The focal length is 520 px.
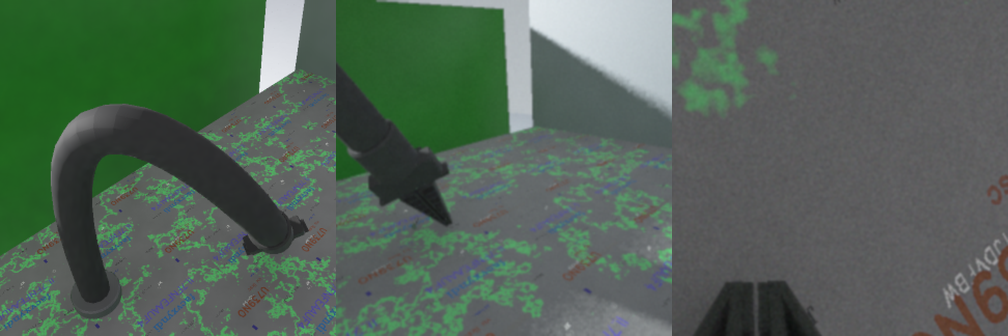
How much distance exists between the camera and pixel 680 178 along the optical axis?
0.346 ft

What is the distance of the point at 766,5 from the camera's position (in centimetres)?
12.5

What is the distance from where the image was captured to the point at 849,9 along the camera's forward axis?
13.7 centimetres

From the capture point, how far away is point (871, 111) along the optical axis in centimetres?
13.4

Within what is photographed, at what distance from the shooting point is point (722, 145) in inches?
4.40

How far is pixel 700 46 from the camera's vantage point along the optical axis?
11.4 centimetres

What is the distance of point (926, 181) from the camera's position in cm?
13.8
